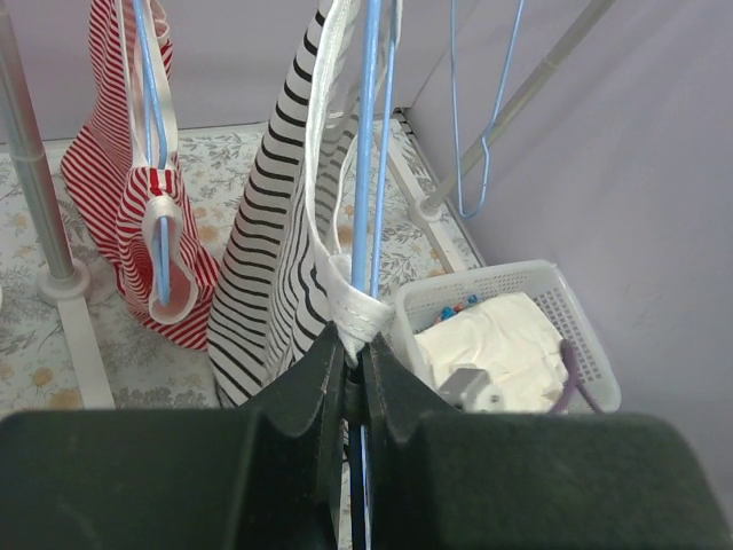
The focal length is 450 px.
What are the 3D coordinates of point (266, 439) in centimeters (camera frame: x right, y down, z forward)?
(-0.8, 1.5, 4.1)

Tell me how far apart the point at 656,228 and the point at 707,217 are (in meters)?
0.062

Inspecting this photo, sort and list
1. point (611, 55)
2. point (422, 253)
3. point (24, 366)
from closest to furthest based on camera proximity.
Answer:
point (24, 366) < point (611, 55) < point (422, 253)

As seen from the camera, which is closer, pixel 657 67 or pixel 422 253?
pixel 657 67

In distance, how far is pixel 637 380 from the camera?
0.707 meters

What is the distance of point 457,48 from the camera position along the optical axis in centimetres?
84.3

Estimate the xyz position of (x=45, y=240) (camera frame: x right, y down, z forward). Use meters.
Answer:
(-0.314, -0.039, 0.447)

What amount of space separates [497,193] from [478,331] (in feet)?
0.935

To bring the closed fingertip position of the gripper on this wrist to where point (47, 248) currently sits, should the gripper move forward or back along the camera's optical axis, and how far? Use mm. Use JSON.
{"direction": "forward", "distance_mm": 311}

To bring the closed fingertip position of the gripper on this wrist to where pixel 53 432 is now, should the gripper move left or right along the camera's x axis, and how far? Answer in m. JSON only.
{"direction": "left", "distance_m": 0.021}

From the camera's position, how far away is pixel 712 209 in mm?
571

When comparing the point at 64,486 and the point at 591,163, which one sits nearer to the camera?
the point at 64,486

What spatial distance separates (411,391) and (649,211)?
0.692m

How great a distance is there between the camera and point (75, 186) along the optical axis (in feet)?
1.897

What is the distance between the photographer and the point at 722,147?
21.57 inches

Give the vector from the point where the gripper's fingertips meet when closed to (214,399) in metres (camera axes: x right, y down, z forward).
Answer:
(-0.180, 0.135, 0.420)

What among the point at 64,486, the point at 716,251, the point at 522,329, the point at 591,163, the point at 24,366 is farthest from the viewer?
the point at 522,329

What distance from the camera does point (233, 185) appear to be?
71.9 centimetres

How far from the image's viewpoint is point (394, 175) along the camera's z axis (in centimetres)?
86.4

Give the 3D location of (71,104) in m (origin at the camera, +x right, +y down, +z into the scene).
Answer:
(-0.401, -0.244, 0.622)

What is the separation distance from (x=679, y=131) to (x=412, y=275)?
426 mm

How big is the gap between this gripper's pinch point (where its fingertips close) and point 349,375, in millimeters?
30

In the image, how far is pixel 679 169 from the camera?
0.591 metres

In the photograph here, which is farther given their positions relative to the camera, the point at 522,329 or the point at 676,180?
the point at 522,329

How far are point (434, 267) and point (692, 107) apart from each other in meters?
0.426

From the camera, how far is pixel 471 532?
3.1 cm

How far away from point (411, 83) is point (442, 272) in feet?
1.326
